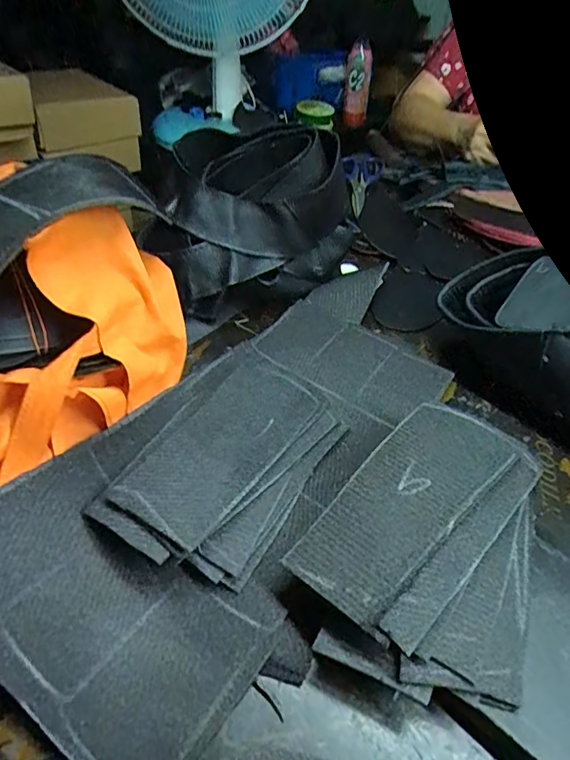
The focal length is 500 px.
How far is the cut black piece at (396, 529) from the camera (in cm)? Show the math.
Endpoints: (482, 423), (344, 614)
True size ≈ 16.3 cm
Size in pixels = sqrt((482 - 344)^2 + (614 - 423)^2) = 236 px
Distance from the camera = focal length * true size / size in pixels = 500 * 16.3 / 236 = 34.5 cm
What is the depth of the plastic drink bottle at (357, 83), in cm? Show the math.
Endpoints: (361, 39), (354, 128)
True size ≈ 22.7 cm
Size in pixels = sqrt((361 - 354)^2 + (128 - 39)^2) = 89 px
Distance from the camera = focal length * true size / size in pixels = 500 * 22.7 / 89 = 127.5 cm
